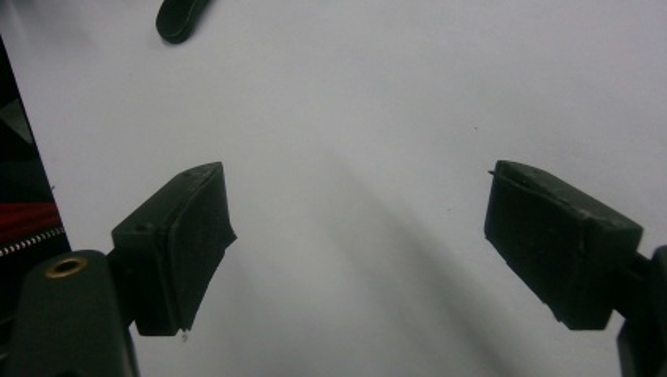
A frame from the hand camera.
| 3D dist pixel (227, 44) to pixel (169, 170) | 89 millimeters |
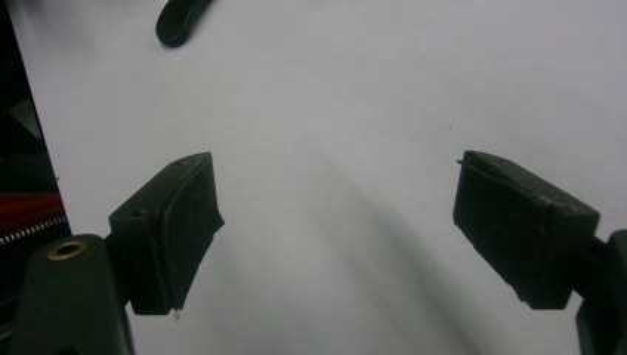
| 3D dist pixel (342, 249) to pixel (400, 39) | 129 millimeters |
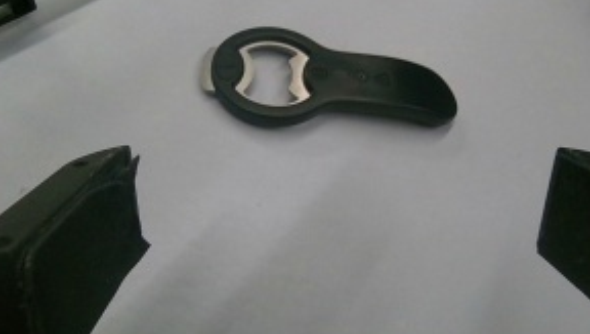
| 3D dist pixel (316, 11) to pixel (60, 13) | 106 millimeters |
